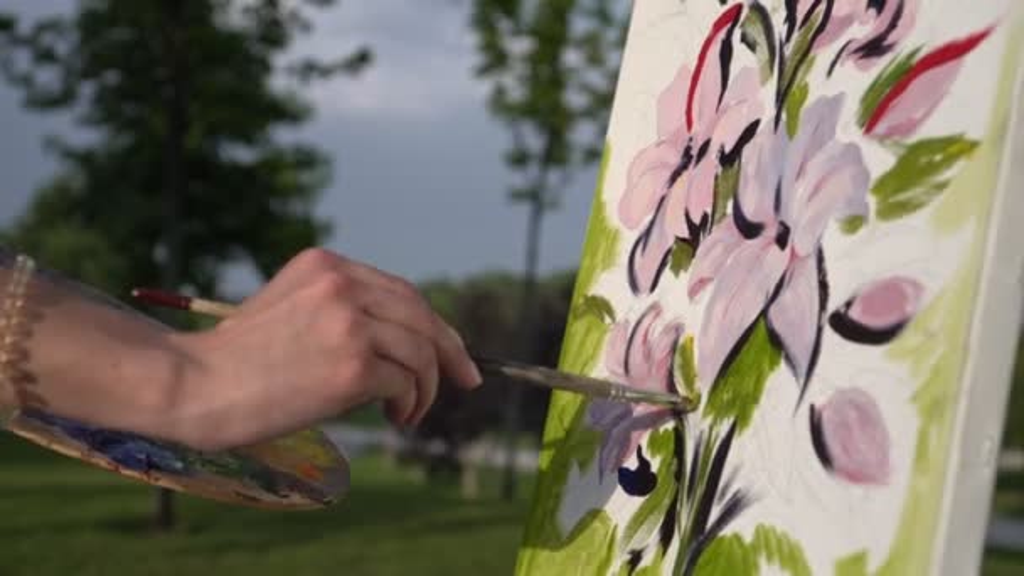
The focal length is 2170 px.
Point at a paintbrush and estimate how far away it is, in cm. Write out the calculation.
Position in the image: (485, 364)
Edge pixels: (132, 293), (693, 410)
Apparent size = sqrt((693 - 132)^2 + (410 - 293)^2) = 573 px
True size ≈ 27.5 cm
Depth = focal length * true size / apparent size = 2170 * 27.5 / 573 = 104.1 cm
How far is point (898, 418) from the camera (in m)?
0.96
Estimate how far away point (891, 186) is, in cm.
99.4
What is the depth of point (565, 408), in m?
1.28
